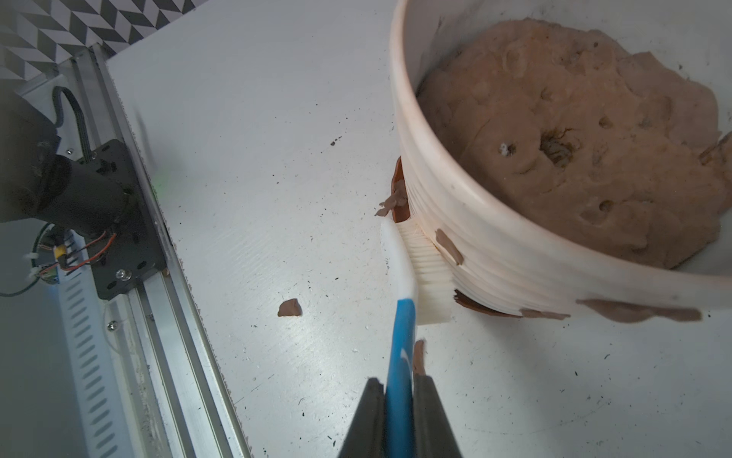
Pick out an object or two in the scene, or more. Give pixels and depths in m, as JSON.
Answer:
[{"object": "pot", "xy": [495, 254], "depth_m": 0.089}, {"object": "plastic brush", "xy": [404, 326], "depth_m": 0.093}]

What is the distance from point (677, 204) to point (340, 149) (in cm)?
26.6

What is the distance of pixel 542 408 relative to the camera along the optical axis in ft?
0.681

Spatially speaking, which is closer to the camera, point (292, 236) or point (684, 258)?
point (684, 258)

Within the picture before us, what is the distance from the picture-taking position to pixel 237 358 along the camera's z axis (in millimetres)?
241

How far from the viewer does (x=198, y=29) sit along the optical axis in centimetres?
38.1

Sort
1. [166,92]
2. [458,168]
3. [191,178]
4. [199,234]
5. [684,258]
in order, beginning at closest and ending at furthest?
[458,168]
[684,258]
[199,234]
[191,178]
[166,92]

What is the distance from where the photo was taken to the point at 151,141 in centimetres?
32.7

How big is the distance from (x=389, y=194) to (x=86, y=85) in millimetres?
467

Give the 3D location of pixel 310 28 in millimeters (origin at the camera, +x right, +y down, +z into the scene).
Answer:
(-97, -273, 358)

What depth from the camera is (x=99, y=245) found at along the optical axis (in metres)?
0.275

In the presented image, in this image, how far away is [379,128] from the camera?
11.76 inches

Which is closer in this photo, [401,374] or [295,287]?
[401,374]

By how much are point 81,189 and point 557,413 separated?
46.5 centimetres

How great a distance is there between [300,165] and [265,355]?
7.45 inches

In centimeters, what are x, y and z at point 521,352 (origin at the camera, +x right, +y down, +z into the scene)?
(12.1, 9.3, 22.0)

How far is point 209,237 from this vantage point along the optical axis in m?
0.279

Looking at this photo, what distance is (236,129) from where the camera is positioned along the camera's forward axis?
1.046 feet
